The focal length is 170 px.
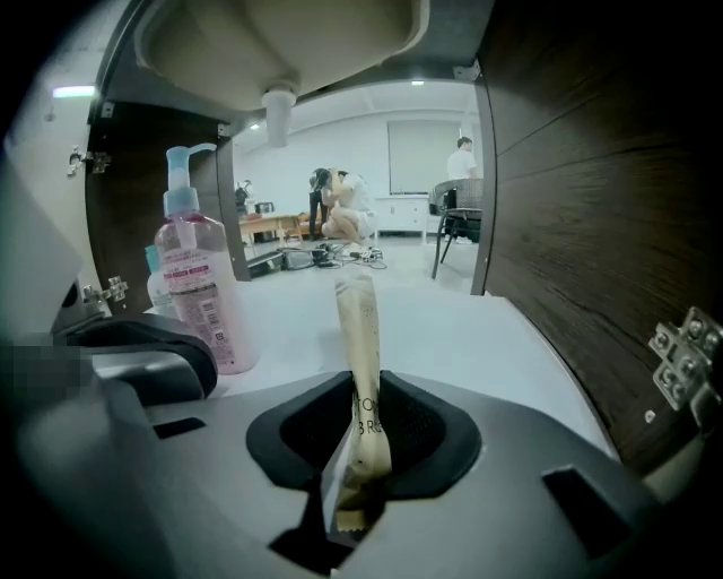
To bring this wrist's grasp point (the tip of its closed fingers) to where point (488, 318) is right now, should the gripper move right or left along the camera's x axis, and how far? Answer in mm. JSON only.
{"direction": "right", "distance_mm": 170}

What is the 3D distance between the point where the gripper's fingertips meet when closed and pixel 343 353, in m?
0.05

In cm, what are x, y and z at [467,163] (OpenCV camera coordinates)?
(148.5, -180.6, 189.4)

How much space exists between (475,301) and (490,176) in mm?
262

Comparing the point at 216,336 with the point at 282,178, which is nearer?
the point at 216,336

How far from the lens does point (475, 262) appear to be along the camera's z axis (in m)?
1.30

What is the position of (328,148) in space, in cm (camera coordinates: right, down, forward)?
(-77.7, -308.9, 308.5)

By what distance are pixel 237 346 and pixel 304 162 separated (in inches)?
177.68

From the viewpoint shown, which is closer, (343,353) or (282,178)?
(343,353)

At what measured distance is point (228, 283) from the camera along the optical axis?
0.11 metres

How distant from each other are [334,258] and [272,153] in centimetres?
409.1

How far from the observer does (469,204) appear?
3.191 feet

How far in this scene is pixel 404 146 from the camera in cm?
284.7

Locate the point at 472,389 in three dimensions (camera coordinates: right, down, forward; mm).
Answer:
(87, 80, 110)

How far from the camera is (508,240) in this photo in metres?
0.23

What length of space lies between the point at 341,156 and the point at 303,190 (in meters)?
1.17

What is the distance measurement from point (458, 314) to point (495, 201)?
25.1 cm

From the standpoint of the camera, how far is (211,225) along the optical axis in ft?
0.30

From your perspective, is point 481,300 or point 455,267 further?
point 455,267

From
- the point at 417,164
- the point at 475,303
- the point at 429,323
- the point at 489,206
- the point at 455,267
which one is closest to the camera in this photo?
the point at 429,323

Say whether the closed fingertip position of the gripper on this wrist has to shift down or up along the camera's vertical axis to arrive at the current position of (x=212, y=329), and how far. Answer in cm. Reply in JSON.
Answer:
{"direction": "up", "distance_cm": 2.1}

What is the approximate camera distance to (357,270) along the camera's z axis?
1177mm

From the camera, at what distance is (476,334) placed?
0.549ft

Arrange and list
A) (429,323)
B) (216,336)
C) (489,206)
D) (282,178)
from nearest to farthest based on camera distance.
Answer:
1. (216,336)
2. (429,323)
3. (489,206)
4. (282,178)

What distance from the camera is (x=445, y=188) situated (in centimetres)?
101.5

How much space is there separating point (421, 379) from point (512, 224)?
0.28 meters

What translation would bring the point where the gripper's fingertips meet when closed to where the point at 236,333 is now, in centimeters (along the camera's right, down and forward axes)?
(-9.9, -1.7, 1.4)
